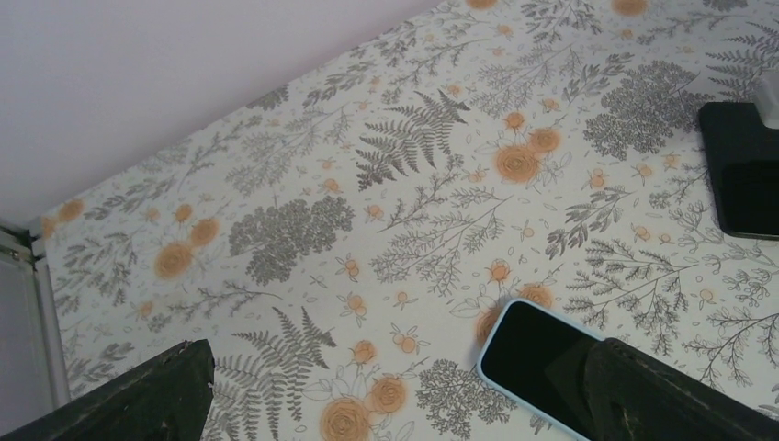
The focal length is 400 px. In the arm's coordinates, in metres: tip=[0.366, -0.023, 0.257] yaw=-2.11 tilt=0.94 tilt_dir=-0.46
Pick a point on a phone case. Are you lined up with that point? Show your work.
Phone case: pixel (560, 317)
Spot straight below the gripper: (436, 413)
Offset right in the picture ~ 0.108 m
Offset up in the picture ~ 0.071 m
Picture right, in the arm's axes = (cos(yaw), sin(yaw)) = (cos(-2.11), sin(-2.11)) = (-0.513, -0.858)
Picture up, in the arm's axes = (-sin(yaw), cos(yaw)) = (0.858, -0.513)
Move = offset right * picture right + offset up * picture up = 0.108 * (-0.513, -0.858) + 0.071 * (0.858, -0.513) = (0.006, -0.129) m
Goal = tip + move = (0.366, -0.023) + (0.006, -0.129) = (0.372, -0.152) m
Length of the move = sqrt(0.006**2 + (-0.129)**2) = 0.129 m
Lined up (within 0.02 m)? 0.129 >= 0.02, so no
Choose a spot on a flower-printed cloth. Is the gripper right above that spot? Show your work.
Flower-printed cloth: pixel (466, 174)
Spot straight below the gripper: (436, 413)
Offset right in the picture ~ 0.043 m
Offset up in the picture ~ 0.220 m
Picture right, in the arm's axes = (cos(yaw), sin(yaw)) = (cos(-2.11), sin(-2.11)) = (-0.513, -0.858)
Picture up, in the arm's axes = (-sin(yaw), cos(yaw)) = (0.858, -0.513)
Move = offset right * picture right + offset up * picture up = 0.043 * (-0.513, -0.858) + 0.220 * (0.858, -0.513) = (0.167, -0.150) m
Goal = tip + move = (0.366, -0.023) + (0.167, -0.150) = (0.533, -0.173) m
Length of the move = sqrt(0.167**2 + (-0.150)**2) = 0.224 m
Lined up (within 0.02 m)? 0.224 >= 0.02, so no
